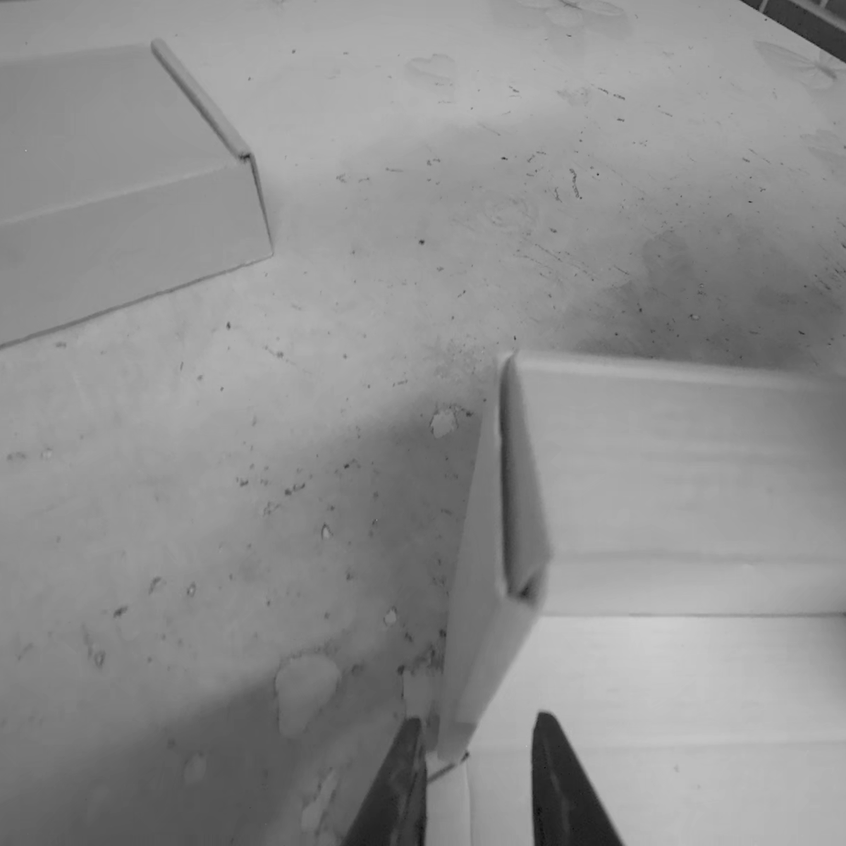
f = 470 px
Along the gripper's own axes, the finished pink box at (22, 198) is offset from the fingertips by 0.16 m to the left, 0.09 m up and 0.13 m forward.
